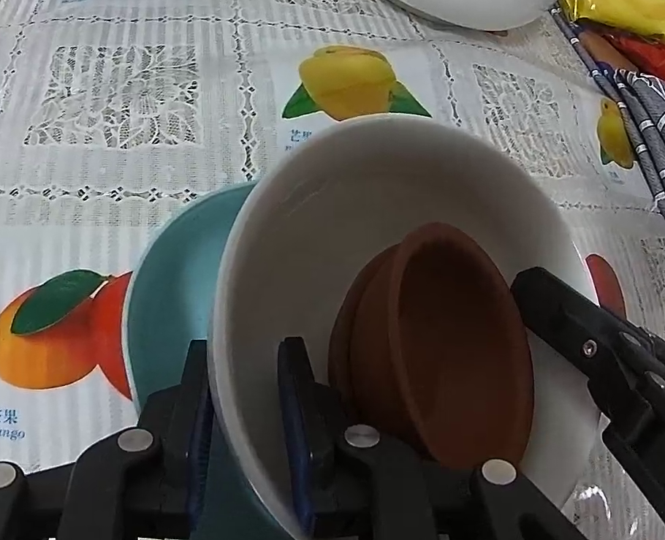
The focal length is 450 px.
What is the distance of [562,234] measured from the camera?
133mm

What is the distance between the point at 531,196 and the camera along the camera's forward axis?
5.23 inches

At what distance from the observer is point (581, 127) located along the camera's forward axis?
29.4 cm

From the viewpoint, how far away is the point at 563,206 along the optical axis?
0.250 meters

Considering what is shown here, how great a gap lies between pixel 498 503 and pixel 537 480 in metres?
0.066

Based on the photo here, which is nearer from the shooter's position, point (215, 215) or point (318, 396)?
point (318, 396)

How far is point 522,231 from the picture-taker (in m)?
0.139

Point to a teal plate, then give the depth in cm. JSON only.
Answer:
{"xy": [172, 309], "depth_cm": 11.4}

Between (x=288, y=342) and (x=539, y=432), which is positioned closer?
(x=288, y=342)

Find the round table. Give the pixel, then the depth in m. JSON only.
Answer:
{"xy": [114, 112], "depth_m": 0.179}

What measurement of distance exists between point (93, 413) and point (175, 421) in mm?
81

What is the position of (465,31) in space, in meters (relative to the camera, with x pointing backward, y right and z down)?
(-0.286, 0.104, -0.169)

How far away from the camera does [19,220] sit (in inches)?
5.85

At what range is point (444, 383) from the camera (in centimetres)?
12.3

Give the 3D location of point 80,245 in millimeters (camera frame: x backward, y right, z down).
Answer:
(-155, -97, -8)

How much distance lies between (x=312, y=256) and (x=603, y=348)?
88 millimetres

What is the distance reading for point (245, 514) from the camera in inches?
4.03

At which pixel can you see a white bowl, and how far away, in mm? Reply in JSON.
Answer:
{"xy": [399, 185], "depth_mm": 131}

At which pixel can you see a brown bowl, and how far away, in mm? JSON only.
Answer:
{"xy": [450, 353], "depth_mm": 127}

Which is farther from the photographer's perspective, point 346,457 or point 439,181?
point 439,181

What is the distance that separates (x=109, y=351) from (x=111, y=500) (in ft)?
0.327
